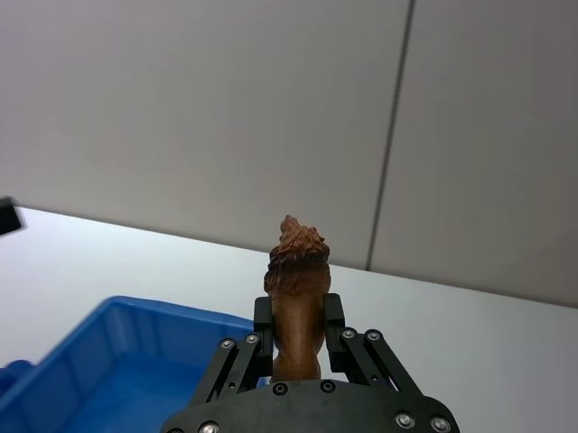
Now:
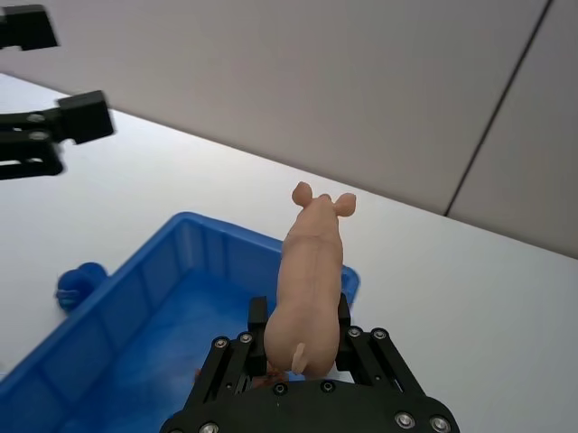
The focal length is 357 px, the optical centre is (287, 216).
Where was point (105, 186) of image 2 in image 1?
[41, 285]
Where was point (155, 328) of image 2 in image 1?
[86, 418]
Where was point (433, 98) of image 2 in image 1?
[332, 171]
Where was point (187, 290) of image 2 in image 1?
[121, 374]
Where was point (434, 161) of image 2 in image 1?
[347, 223]
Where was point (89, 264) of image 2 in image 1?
[16, 362]
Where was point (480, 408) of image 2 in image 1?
out of view
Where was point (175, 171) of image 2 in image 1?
[113, 263]
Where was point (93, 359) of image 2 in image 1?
out of view
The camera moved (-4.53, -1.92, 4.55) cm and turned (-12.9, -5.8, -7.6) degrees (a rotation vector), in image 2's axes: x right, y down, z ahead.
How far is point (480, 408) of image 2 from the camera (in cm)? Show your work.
Match in image 1: out of view, so can't triangulate
Depth ≈ 29.3 cm
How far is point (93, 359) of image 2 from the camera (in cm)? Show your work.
Match in image 1: out of view, so can't triangulate
Depth ≈ 26.7 cm
